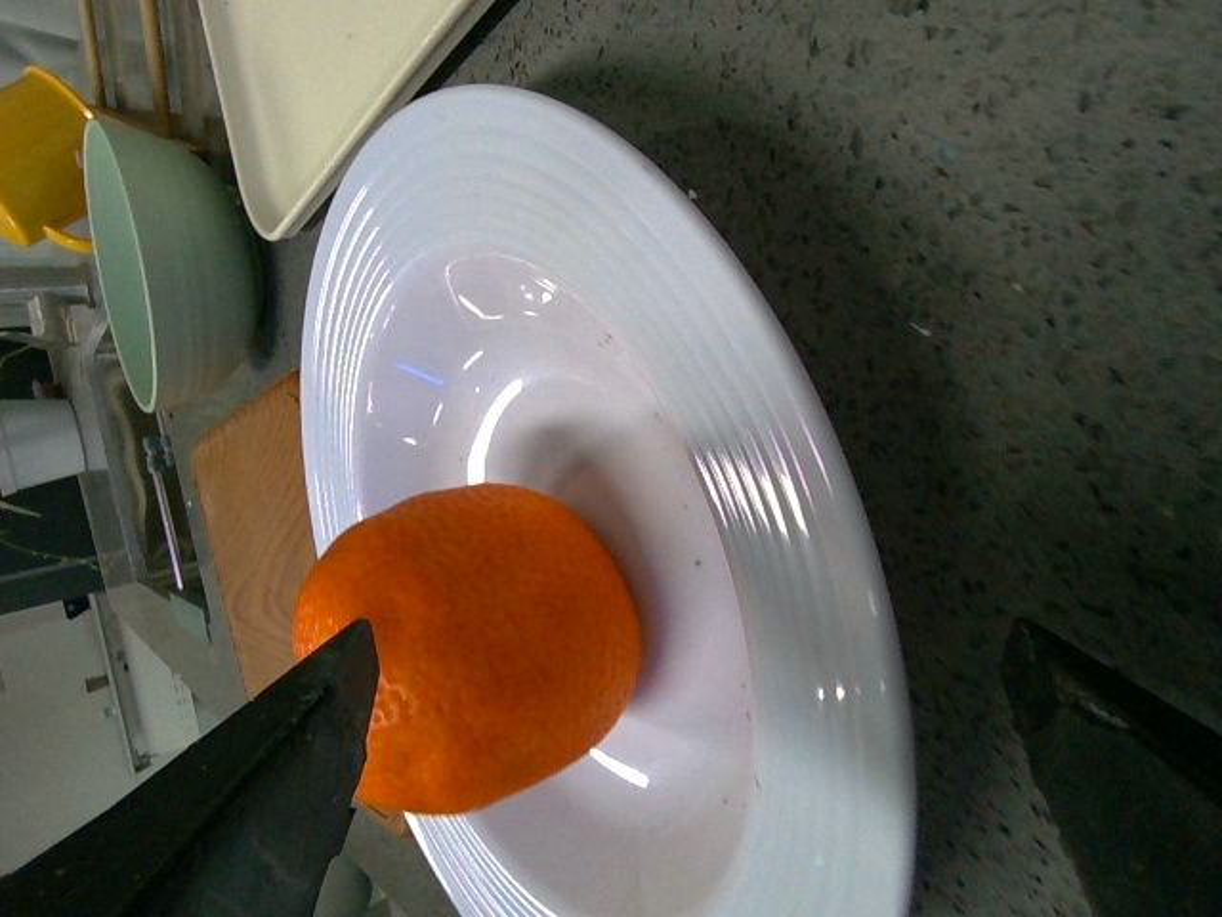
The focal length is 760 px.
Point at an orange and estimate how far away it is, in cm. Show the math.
Location: (493, 600)
Edges: (409, 498), (532, 782)
Size in pixels = √((532 − 409)² + (782 − 498)²) = 309 px
True size ≈ 6.5 cm
Distance = focal length × true size / size in pixels = 760 × 6.5 / 309 = 16.0 cm
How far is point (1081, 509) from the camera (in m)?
0.104
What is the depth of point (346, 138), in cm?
24.1
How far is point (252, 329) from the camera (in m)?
0.380
